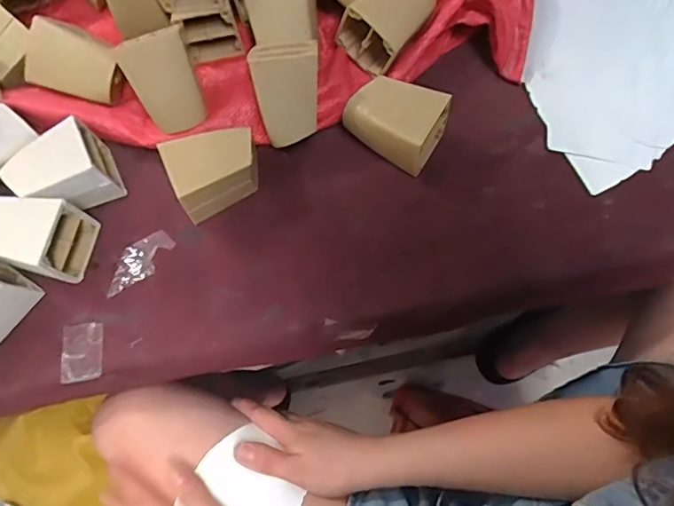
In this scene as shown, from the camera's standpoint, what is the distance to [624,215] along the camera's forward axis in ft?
1.435

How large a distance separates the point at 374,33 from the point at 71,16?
1.013 ft

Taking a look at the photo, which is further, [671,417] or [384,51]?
[384,51]

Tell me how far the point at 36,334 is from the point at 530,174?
44.6 cm

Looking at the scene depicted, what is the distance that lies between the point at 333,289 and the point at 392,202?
90 millimetres

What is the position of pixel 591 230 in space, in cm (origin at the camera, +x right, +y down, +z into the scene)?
(21.9, -1.9, 43.7)

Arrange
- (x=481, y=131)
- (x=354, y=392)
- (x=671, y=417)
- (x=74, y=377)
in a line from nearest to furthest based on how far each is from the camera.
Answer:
(x=671, y=417) → (x=74, y=377) → (x=481, y=131) → (x=354, y=392)

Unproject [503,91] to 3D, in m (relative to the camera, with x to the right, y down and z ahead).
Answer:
(0.151, -0.147, 0.464)

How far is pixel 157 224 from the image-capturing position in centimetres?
44.8

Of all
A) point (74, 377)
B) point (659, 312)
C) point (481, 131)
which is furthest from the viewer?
point (659, 312)

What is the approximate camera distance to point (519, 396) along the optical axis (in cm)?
108.5

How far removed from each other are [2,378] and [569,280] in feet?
1.593

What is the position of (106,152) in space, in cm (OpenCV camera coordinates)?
(-20.7, -9.1, 45.7)

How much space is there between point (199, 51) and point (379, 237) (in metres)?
0.249

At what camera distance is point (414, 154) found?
417 millimetres

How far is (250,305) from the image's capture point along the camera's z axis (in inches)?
16.72

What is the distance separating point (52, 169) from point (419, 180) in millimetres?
301

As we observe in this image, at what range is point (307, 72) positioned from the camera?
39.0 cm

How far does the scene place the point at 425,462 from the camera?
1.318ft

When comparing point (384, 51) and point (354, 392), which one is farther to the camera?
point (354, 392)

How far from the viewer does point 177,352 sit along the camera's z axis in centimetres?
41.8

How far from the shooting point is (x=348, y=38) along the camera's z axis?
0.453 meters
